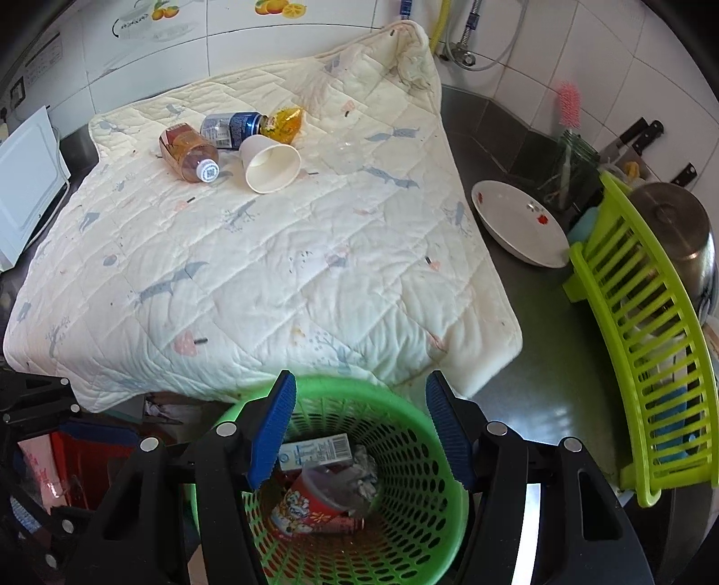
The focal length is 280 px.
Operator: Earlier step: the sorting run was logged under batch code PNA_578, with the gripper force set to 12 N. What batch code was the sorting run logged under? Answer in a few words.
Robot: Batch code PNA_578
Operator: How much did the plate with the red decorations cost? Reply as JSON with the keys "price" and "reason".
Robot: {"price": null, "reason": "The photo can't show what the plate cost, so I can't tell."}
Operator: Give the depth of the white paper cup at column 270, row 164 relative to the camera. (Unit: centimeters)
Robot: 33 centimeters
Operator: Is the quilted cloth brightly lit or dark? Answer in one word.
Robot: Bright
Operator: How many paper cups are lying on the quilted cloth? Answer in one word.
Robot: One
Operator: Compare the red printed paper cup at column 315, row 509 with the small white carton at column 315, row 448: which one is closer to the camera?
Robot: the red printed paper cup
